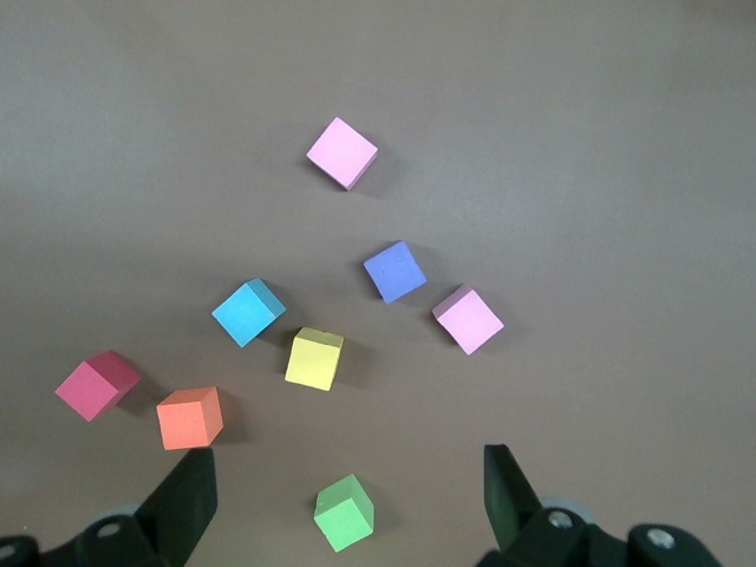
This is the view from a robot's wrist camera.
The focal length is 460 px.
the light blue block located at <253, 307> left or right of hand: Left.
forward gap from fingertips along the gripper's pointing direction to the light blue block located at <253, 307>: 0.408 m.
